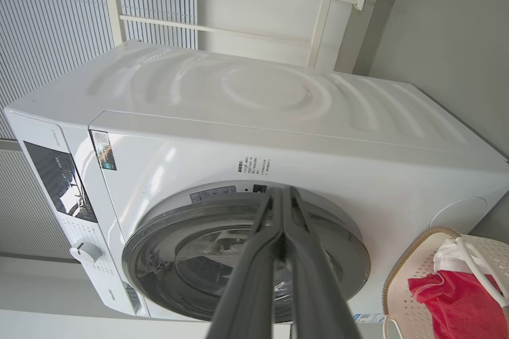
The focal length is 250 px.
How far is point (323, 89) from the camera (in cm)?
59.9
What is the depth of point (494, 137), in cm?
49.8
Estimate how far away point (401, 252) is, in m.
0.530
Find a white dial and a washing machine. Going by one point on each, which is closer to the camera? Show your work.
White dial: pixel (85, 251), depth ≈ 51.5 cm
Washing machine: pixel (165, 131), depth ≈ 37.4 cm
Depths: 37.4 < 51.5
Answer: washing machine
